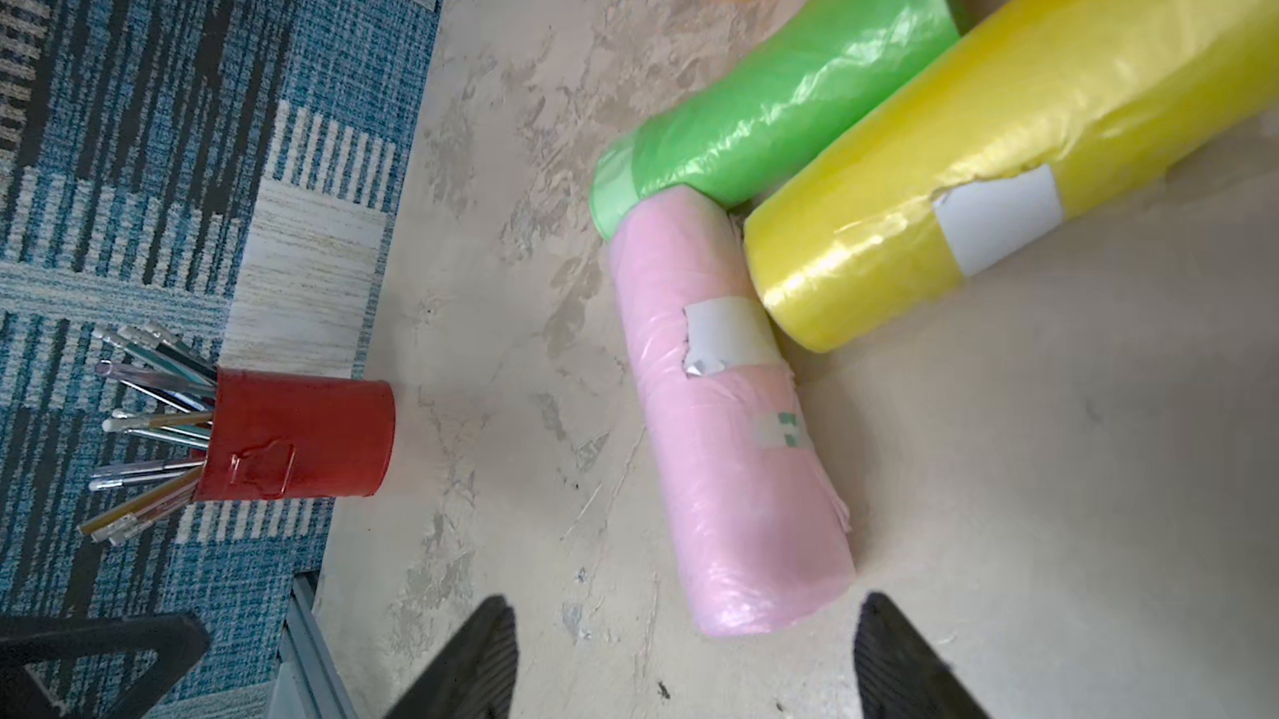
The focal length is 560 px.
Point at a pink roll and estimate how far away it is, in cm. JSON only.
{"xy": [759, 520], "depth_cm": 14.9}
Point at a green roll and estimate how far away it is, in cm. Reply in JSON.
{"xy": [880, 22], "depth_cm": 15.7}
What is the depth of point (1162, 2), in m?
0.105
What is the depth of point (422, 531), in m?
0.391
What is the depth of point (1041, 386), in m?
0.149
